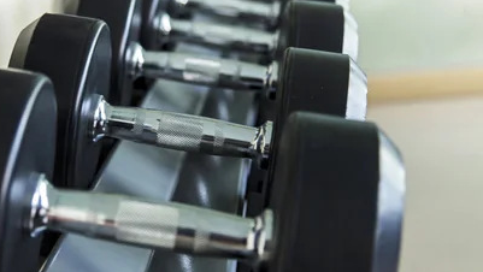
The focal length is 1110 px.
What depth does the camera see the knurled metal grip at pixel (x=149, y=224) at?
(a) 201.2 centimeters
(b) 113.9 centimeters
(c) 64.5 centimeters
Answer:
(c) 64.5 centimeters
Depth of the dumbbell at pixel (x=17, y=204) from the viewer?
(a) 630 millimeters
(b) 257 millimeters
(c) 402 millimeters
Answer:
(a) 630 millimeters
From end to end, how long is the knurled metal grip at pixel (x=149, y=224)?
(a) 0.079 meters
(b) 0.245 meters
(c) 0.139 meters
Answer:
(c) 0.139 meters
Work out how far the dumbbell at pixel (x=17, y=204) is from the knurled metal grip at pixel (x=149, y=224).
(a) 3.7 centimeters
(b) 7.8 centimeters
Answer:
(b) 7.8 centimeters
